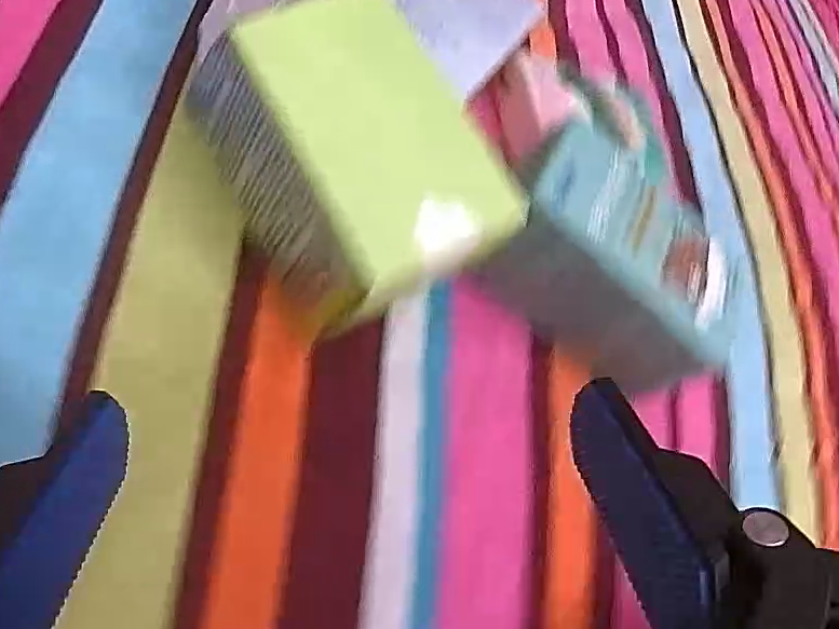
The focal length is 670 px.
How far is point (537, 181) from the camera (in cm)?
18.4
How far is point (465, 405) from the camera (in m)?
0.191
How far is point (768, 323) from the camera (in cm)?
26.9
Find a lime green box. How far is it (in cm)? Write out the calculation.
Location: (362, 175)
Endpoints: (252, 17), (432, 279)
Apparent span = √((432 − 252)² + (279 − 17)²) = 318 px
True span ≈ 8.2 cm
Distance = focal length × true span / apparent span = 670 × 8.2 / 318 = 17.3 cm
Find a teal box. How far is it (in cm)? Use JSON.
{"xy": [614, 267], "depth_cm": 17.7}
